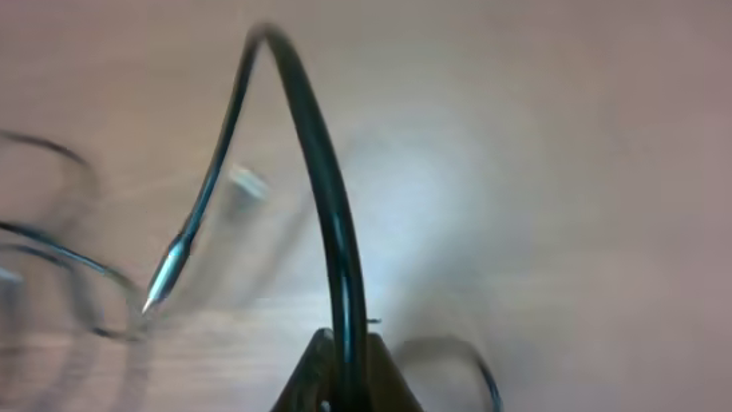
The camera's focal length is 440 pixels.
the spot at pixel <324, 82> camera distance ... 360 mm
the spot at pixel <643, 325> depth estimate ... 302 mm
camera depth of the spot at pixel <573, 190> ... 324 mm
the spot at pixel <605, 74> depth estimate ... 339 mm
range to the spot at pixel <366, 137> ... 348 mm
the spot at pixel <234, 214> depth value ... 346 mm
